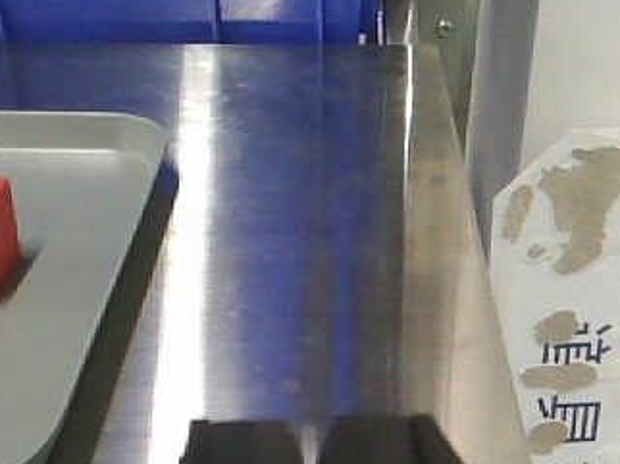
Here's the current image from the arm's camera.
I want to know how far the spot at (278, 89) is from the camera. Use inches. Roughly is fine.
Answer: Somewhere near 20 inches.
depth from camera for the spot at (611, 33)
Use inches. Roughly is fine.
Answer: 31 inches from the camera.
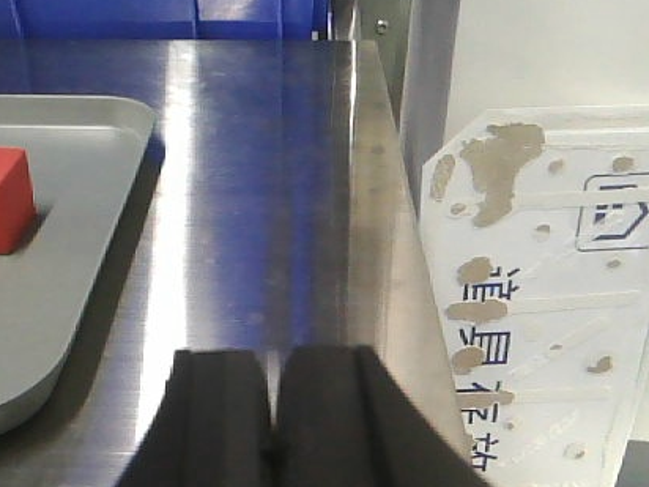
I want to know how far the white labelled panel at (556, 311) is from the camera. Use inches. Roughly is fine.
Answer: Somewhere near 37 inches.
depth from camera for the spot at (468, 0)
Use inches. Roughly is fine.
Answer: 30 inches from the camera.
